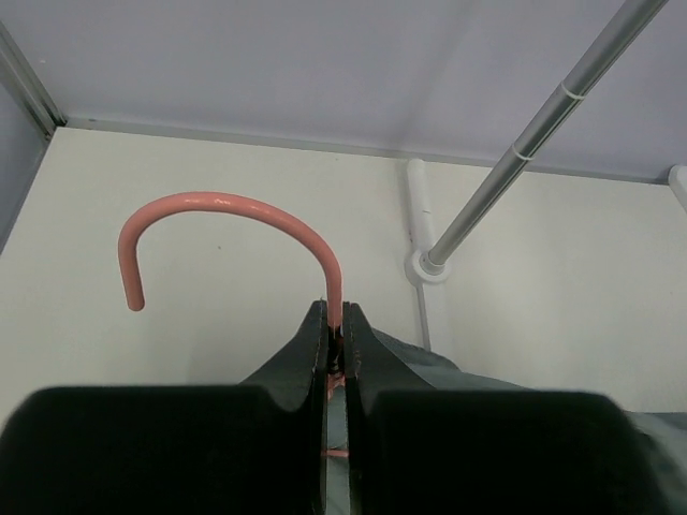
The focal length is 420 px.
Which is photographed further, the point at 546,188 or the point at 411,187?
the point at 546,188

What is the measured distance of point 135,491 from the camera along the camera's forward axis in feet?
0.097

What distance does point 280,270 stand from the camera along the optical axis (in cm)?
56.1

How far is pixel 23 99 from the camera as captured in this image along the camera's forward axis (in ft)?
1.915

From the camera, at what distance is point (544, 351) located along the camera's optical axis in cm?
55.8

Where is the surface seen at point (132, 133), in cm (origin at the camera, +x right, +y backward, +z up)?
(-32.7, -63.8, 19.7)

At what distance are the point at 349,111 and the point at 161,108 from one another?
0.926 ft

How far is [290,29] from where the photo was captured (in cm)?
51.2

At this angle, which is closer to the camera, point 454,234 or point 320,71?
point 454,234

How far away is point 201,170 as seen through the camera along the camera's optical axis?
620mm

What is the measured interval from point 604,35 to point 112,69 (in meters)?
0.579

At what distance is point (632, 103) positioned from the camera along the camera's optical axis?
0.609 metres

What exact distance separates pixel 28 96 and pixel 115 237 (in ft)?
0.810

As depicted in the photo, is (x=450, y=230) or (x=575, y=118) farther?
(x=575, y=118)

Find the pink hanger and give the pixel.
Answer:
[225,200]

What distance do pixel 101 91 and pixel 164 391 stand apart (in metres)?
0.704

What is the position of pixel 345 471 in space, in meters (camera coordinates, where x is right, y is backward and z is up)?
(0.000, -0.426, -0.215)

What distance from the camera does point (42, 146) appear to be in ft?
2.051
